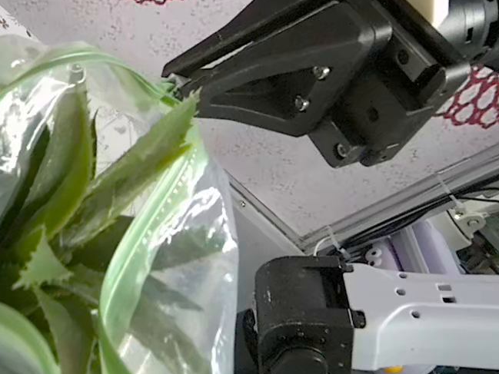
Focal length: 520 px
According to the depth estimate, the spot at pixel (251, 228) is 29.7in from the camera.
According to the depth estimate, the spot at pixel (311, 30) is 9.3in from the camera.
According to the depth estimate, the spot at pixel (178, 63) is 9.5in from the camera.
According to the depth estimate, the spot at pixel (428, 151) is 30.7in from the camera.
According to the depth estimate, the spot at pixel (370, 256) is 34.1in from the camera.
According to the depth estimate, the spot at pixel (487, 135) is 30.5in from the camera.
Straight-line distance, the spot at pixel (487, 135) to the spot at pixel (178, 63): 24.2in.
